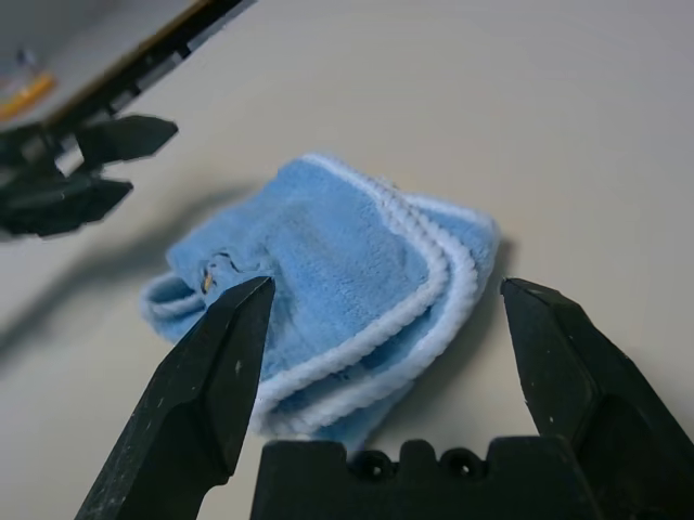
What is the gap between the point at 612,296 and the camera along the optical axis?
0.514 ft

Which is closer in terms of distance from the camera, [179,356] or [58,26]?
[179,356]

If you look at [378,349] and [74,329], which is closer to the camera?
[378,349]

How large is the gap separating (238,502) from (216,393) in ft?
0.36

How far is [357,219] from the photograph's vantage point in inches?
7.79

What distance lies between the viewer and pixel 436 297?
0.535 ft

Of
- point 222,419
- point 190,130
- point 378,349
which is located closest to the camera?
point 222,419

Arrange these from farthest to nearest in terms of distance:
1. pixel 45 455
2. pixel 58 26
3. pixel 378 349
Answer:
pixel 58 26
pixel 45 455
pixel 378 349

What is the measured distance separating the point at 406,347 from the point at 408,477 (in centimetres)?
9.7

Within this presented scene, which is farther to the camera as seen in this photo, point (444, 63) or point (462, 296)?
point (444, 63)

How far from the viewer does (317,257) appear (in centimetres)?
18.3

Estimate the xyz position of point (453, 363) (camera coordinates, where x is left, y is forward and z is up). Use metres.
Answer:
(-0.043, 0.165, -0.040)

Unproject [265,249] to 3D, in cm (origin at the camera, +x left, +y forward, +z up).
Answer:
(3.5, 19.7, 0.5)

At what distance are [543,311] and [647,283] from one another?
86 millimetres

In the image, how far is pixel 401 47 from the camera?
0.38 metres

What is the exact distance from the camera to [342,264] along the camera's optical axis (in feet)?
0.58

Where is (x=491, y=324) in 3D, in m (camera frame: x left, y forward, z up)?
(-0.059, 0.170, -0.026)

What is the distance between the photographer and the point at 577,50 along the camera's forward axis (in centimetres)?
26.6

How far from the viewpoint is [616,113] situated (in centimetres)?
21.6

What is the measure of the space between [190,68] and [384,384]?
651 mm

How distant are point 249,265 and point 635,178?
0.17m

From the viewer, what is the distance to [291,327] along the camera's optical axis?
165mm

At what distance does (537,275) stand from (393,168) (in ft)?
0.39
